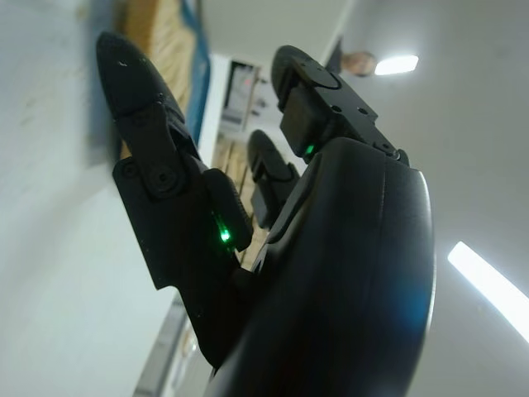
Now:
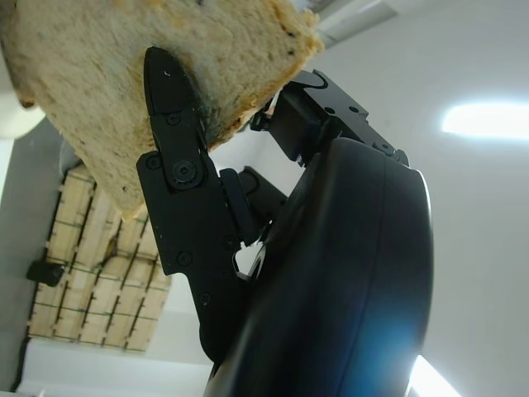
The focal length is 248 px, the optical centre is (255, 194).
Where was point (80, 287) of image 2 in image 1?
hidden
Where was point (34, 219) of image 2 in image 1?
hidden
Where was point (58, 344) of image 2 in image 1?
hidden
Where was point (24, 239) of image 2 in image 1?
hidden
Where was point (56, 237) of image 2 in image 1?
hidden
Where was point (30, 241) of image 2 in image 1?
hidden
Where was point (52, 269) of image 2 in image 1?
hidden
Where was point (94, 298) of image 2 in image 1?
hidden
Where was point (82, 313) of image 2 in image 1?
hidden
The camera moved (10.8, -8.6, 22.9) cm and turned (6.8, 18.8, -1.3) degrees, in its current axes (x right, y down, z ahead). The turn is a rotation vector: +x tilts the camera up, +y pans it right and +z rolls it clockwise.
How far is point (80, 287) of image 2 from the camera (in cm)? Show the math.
In image 1: hidden, so can't triangulate
Estimated depth: about 275.2 cm
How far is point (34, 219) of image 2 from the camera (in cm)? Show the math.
In image 1: hidden, so can't triangulate
Estimated depth: about 218.4 cm
